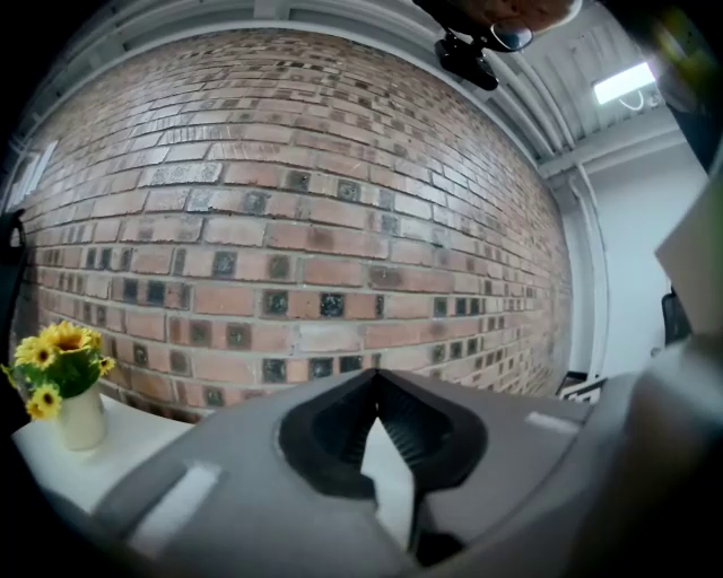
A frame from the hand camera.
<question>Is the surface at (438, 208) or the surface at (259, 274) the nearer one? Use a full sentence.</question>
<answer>Of the two, the surface at (438, 208) and the surface at (259, 274), the one nearest the camera is the surface at (259, 274).</answer>
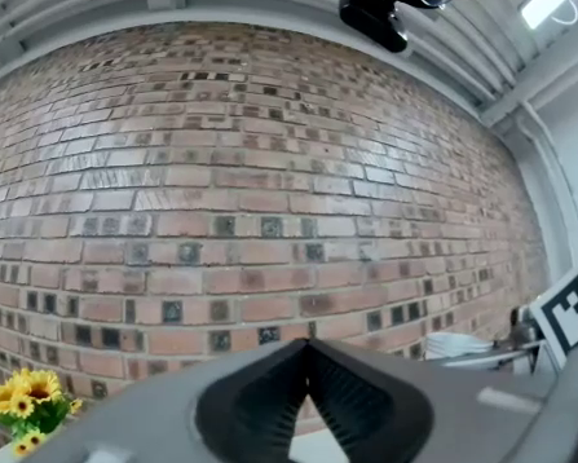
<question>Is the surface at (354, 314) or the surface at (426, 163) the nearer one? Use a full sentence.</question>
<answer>Of the two, the surface at (354, 314) and the surface at (426, 163), the one nearest the camera is the surface at (354, 314).</answer>
